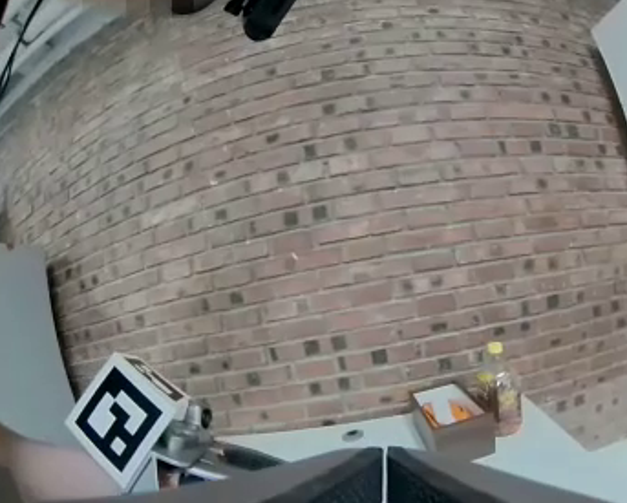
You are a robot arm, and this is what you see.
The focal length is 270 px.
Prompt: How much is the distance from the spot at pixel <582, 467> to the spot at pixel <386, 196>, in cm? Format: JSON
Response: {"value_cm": 74.3}

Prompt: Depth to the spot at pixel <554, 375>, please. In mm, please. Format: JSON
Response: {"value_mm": 556}

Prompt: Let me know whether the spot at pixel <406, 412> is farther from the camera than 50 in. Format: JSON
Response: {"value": false}

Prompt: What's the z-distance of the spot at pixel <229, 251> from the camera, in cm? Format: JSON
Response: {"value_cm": 79.8}

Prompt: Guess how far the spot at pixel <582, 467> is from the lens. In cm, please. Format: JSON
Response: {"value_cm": 21.8}

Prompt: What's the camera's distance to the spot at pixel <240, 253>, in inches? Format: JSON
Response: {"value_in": 31.1}

